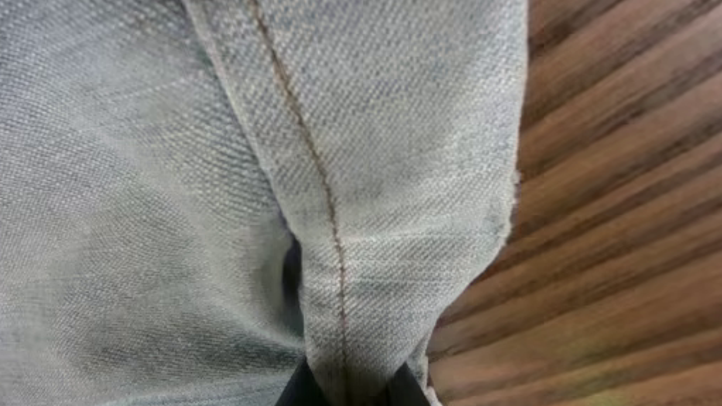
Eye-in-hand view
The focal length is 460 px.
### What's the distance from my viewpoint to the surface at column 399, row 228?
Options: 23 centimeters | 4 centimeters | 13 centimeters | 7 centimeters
7 centimeters

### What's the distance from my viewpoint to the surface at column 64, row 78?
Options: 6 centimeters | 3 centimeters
6 centimeters

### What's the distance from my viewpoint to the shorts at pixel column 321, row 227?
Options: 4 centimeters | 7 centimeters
7 centimeters

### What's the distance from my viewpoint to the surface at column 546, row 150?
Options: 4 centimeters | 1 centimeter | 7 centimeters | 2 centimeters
7 centimeters

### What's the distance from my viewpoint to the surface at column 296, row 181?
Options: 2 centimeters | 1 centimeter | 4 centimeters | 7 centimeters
7 centimeters

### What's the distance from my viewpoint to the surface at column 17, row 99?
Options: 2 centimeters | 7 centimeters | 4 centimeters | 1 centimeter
7 centimeters

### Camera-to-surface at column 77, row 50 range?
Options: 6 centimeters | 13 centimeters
6 centimeters

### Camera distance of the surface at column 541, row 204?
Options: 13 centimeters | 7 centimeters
7 centimeters

